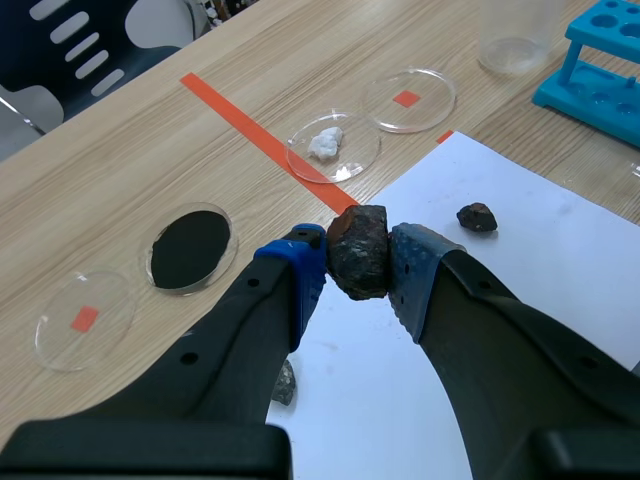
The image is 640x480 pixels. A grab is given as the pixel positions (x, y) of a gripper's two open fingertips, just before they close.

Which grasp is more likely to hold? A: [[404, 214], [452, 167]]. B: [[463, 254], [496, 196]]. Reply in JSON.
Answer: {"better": "B", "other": "misses"}

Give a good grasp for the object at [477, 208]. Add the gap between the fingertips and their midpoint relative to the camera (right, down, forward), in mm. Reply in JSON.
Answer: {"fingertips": [[451, 250], [497, 196]], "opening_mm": 61, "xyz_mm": [114, -18, 296]}

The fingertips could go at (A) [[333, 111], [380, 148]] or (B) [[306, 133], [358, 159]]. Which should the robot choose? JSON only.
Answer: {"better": "B", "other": "misses"}

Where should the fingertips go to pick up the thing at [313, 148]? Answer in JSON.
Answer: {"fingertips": [[307, 142], [346, 157]]}

